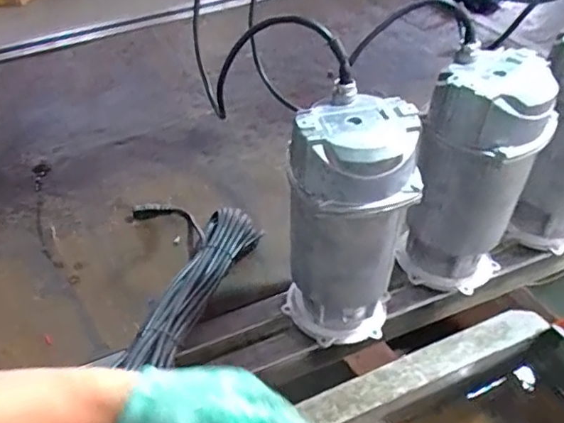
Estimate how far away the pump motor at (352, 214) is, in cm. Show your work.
Edges: (354, 82), (345, 344)
Real size ≈ 30.4 cm
Size in the image = sqrt((354 - 345)^2 + (344 - 82)^2) = 262 px
Focal length ≈ 570 px
Distance = focal length * real size / size in the image = 570 * 30.4 / 262 = 66.1 cm
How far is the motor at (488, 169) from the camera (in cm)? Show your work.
Edges: (511, 48), (445, 291)
Real size ≈ 31.1 cm
Size in the image = sqrt((511 - 445)^2 + (291 - 48)^2) = 252 px
Distance = focal length * real size / size in the image = 570 * 31.1 / 252 = 70.3 cm
